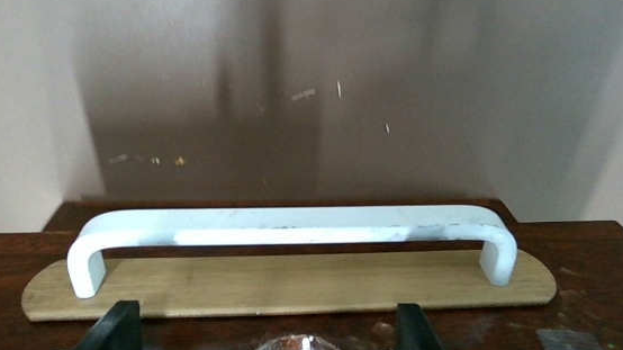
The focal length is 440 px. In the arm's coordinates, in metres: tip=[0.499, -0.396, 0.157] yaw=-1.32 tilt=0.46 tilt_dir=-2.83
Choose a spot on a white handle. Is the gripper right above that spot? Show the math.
White handle: pixel (292, 230)
Going straight down, the gripper lands at: (272, 116)
Error right in the image ~ 0.010 m
Error up in the image ~ 0.028 m, after correcting for the viewing angle (in raw pixels, the point is below the landing spot)
Image right, in the arm's axes = (cos(yaw), sin(yaw)) = (cos(-1.32), sin(-1.32)) = (0.248, -0.969)
Image up, in the arm's axes = (-sin(yaw), cos(yaw)) = (0.969, 0.248)
Move = error right * image right + error up * image up = 0.010 * (0.248, -0.969) + 0.028 * (0.969, 0.248) = (0.030, -0.003) m
Goal = tip + move = (0.499, -0.396) + (0.030, -0.003) = (0.529, -0.399) m
Distance to move = sqrt(0.030**2 + (-0.003)**2) = 0.030 m
Lined up (within 0.02 m)? 0.030 >= 0.02, so no
